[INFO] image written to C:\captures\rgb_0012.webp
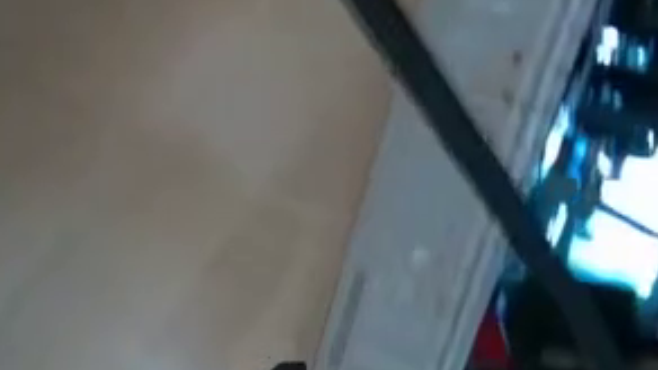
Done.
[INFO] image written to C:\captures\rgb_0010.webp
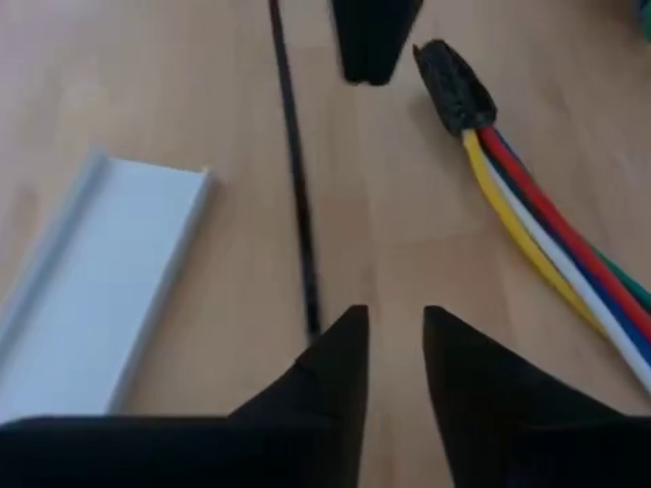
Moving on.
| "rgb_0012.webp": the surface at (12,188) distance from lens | 0.105 m |
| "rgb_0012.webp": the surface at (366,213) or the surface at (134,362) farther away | the surface at (366,213) |
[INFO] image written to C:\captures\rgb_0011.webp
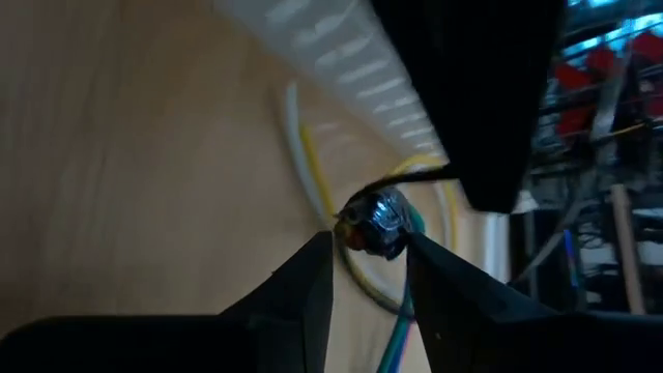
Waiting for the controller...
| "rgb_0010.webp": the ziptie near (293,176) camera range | 0.169 m |
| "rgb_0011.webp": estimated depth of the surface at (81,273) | 0.088 m |
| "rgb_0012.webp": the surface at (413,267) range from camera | 0.262 m |
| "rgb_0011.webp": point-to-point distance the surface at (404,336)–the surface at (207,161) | 0.150 m |
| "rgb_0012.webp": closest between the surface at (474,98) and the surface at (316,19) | the surface at (316,19) |
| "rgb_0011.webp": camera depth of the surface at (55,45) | 0.090 m |
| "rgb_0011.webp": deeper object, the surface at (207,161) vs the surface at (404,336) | the surface at (404,336) |
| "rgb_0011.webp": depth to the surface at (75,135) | 0.091 m |
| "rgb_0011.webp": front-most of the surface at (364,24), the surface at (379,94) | the surface at (364,24) |
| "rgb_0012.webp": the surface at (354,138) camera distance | 0.251 m |
